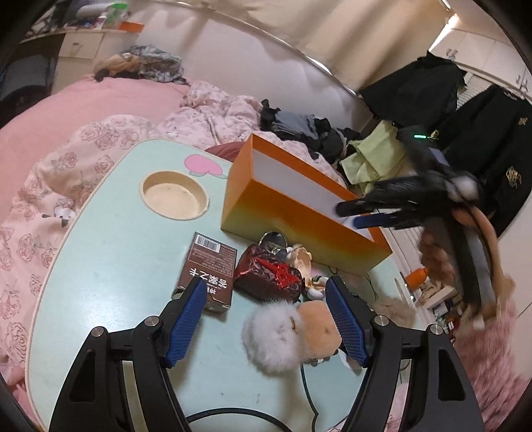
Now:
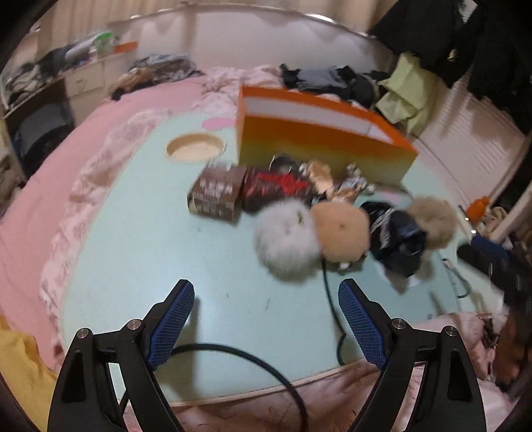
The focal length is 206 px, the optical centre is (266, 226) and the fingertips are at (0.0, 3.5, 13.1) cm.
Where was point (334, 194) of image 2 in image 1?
[312, 284]
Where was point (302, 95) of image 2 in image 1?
[299, 161]
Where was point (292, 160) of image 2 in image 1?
[282, 242]
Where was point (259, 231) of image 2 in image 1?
[252, 331]
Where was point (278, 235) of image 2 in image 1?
[273, 339]
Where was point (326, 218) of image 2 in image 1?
[315, 323]
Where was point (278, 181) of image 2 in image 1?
[274, 270]
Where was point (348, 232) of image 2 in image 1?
[330, 336]
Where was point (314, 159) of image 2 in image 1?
[301, 243]
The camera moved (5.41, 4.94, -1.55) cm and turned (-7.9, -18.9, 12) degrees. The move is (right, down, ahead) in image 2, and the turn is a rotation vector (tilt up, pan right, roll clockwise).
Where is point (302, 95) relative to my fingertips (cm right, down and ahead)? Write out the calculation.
In image 1: (299, 161)
Lens distortion: too large to triangulate
Estimated depth ≈ 25.7 cm
Right of the camera ≈ 5.4 cm
Down from the camera ≈ -19.5 cm
Offset = (right, down, depth) - fingertips = (5.4, -19.5, 25.7) - (0.0, 3.5, 13.1) = (5.4, -23.0, 12.6) cm
Between the fingers? no
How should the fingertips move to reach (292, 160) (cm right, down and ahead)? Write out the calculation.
In image 1: (282, 242)
Lens distortion: small
Without the rotation = (282, 242) rotated by (7.9, 18.9, -12) degrees = (355, 202)
Shift in x = 355 - 292 = 63 px
Pixels from centre = 355 - 266 = 89 px
Depth = (focal length * move right - pixels from centre * move ahead) / shift = (206 * 5.41 - 89 * (-1.55)) / 63 = (1114.46 - (-137.95)) / 63 = 1252.41 / 63 = 19.9 cm
Right of the camera ≈ 2.6 cm
Down from the camera ≈ -6.6 cm
Offset = (right, down, depth) - fingertips = (2.6, -6.6, 19.9) - (0.0, 3.5, 13.1) = (2.6, -10.1, 6.8) cm
Between the fingers? no
